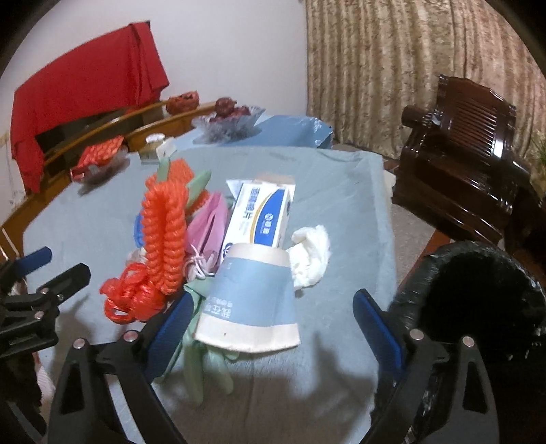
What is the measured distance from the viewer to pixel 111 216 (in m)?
0.353

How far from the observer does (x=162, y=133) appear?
109.8 centimetres

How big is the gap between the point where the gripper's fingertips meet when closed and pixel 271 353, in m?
0.070

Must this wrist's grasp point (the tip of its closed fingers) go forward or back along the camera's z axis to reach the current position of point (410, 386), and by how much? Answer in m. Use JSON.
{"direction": "back", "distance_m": 0.090}

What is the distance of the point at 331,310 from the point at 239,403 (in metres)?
0.116

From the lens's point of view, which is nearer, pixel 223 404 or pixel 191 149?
pixel 223 404

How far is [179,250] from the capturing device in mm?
176

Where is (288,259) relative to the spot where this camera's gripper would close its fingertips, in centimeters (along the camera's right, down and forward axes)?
(1.0, -1.6, 3.3)

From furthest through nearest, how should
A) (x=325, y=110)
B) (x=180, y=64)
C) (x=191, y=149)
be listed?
(x=325, y=110) > (x=180, y=64) > (x=191, y=149)

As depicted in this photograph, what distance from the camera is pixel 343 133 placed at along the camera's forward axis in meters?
2.032

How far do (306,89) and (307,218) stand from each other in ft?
8.187

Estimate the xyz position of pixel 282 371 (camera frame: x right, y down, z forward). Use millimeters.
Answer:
(8, 111, 143)

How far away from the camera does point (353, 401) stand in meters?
0.112

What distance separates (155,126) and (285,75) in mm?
1563

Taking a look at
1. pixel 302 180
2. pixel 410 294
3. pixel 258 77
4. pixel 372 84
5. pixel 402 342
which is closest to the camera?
pixel 402 342

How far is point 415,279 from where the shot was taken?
0.164 metres

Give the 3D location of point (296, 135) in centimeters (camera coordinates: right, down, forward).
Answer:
(7.9, -33.5, 66.4)

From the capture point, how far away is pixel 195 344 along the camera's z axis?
15.0 cm

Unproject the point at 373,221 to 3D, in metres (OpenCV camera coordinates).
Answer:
(0.125, -0.014, 0.241)

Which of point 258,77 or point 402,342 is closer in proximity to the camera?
point 402,342

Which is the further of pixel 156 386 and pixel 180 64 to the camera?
pixel 180 64

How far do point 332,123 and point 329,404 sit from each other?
247.0 cm

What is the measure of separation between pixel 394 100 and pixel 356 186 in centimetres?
186.3

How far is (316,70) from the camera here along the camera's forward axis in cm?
183.8

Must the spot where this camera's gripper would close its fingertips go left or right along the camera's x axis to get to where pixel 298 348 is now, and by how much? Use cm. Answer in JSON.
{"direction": "right", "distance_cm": 2.0}

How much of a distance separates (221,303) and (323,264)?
0.356 feet
